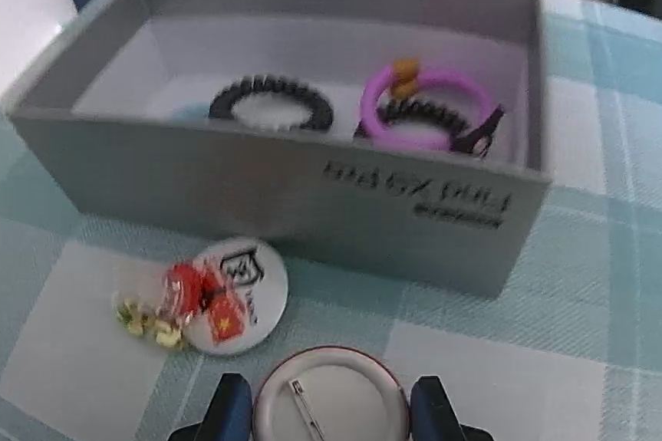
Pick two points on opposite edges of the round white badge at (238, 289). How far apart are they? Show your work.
True span ≈ 4.1 cm
Edge pixels: (230, 354), (245, 237)
Apparent span = √((245 − 230)² + (354 − 237)²) = 118 px
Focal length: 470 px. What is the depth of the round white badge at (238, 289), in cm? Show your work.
Distance from the camera = focal length × true span ÷ apparent span = 470 × 4.1 ÷ 118 = 16.3 cm
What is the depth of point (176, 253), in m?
0.176
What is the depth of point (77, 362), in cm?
15.6
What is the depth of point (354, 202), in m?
0.129
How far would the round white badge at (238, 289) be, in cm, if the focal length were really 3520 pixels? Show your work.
Distance from the camera = focal length × true span ÷ apparent span = 3520 × 4.1 ÷ 118 = 122.3 cm
